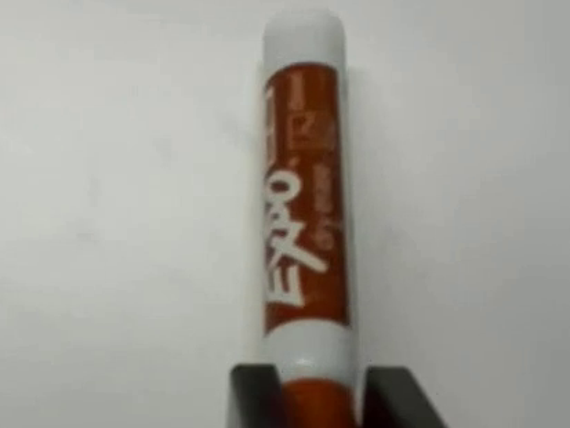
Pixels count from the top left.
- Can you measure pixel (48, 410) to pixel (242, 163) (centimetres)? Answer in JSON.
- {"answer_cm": 7.3}
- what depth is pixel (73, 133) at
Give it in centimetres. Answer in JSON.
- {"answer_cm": 24.1}
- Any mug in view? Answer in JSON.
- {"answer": false}
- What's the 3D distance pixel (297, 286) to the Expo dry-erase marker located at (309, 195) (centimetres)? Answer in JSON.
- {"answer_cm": 2.0}
